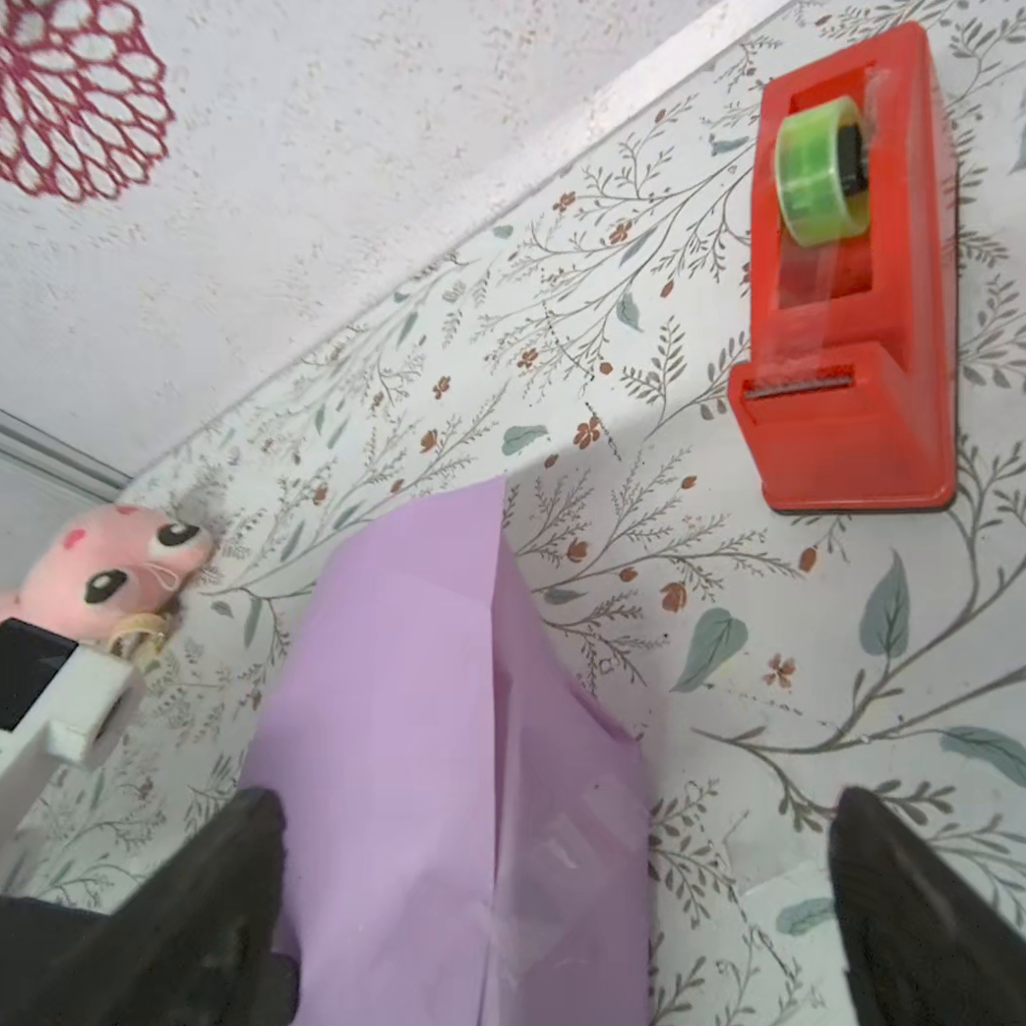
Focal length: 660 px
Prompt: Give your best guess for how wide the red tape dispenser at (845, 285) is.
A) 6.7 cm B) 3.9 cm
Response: A

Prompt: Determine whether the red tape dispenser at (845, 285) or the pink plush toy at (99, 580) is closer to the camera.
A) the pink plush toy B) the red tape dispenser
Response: B

